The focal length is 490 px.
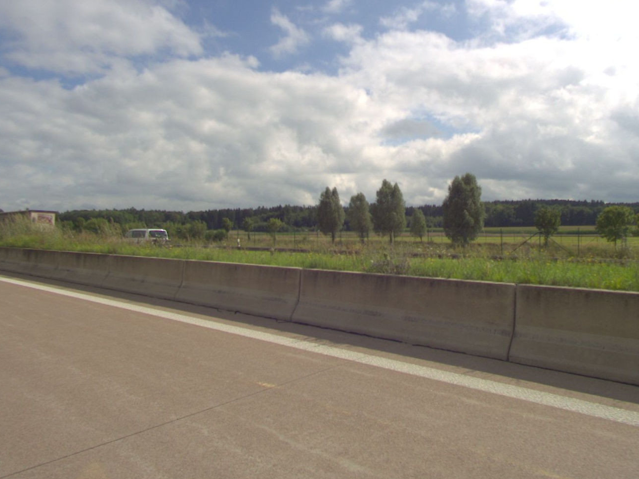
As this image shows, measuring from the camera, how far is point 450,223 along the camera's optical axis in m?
76.5

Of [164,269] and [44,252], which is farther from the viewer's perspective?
[44,252]

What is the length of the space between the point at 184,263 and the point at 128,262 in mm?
2524

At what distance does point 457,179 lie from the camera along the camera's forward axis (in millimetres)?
78341

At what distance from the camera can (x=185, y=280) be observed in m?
10.2

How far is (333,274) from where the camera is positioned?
24.0ft

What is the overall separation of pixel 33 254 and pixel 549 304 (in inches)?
653

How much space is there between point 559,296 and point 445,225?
7505 centimetres

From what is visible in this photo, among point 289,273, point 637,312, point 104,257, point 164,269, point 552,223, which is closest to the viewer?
point 637,312

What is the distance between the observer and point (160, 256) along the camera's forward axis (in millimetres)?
12045

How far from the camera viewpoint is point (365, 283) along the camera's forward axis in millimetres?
6917

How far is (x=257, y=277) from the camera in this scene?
854 cm

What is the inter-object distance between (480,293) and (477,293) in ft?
0.13

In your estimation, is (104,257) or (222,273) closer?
(222,273)

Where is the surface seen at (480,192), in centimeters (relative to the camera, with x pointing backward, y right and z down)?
(-7771, 2589, -736)

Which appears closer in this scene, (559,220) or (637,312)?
(637,312)

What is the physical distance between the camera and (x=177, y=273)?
10.4 meters

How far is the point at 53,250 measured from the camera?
1610cm

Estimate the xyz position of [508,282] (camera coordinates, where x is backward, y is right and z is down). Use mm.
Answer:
(-5705, 2230, 487)

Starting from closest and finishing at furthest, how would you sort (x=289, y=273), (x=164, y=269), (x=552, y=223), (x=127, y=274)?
(x=289, y=273)
(x=164, y=269)
(x=127, y=274)
(x=552, y=223)

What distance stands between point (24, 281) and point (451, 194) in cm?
7025

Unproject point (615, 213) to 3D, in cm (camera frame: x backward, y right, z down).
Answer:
(-5568, 3449, -299)

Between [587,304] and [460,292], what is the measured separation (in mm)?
1400
